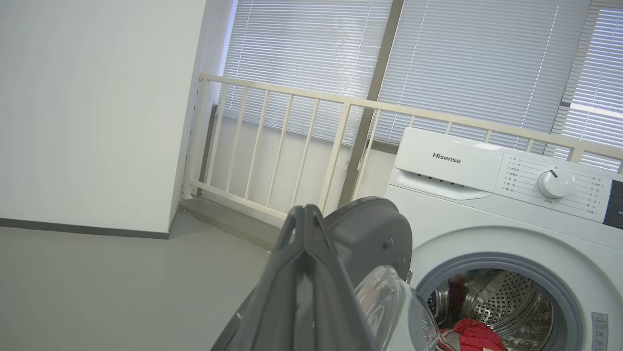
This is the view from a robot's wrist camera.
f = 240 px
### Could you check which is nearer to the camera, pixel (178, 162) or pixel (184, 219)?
Pixel (178, 162)

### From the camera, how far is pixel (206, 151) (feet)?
About 5.1 feet

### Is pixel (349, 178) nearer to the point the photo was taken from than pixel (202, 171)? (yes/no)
Yes

